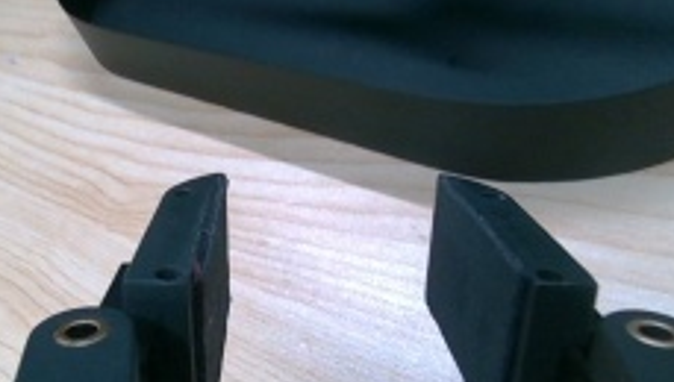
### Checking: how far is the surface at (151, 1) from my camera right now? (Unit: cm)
Looks like 30.2 cm.

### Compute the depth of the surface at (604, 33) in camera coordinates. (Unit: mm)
Approximately 209 mm.

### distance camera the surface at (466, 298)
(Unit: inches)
Roughly 3.7 in from the viewpoint.

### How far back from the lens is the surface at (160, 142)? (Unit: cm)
Close to 23.4 cm.

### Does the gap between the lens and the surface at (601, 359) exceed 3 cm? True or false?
True.

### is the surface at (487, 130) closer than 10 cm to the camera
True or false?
False.

